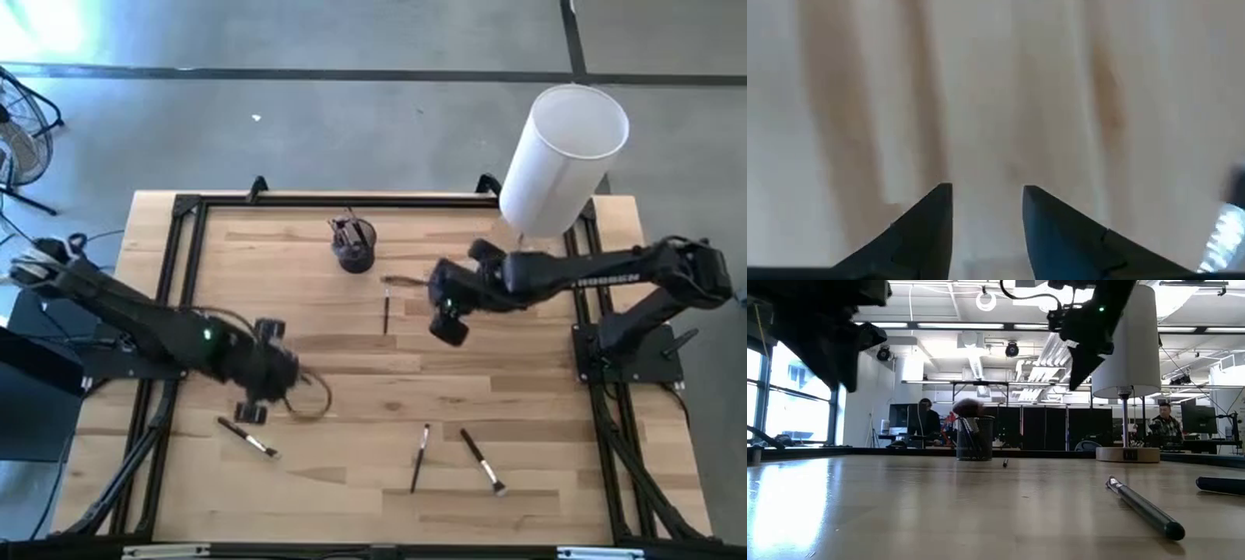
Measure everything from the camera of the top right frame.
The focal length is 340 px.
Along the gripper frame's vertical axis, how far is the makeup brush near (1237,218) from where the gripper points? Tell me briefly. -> 0.044 m down in the wrist view.
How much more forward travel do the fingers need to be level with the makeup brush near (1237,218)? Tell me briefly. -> Something like 0.060 m.
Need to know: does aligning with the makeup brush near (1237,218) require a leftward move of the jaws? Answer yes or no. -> no
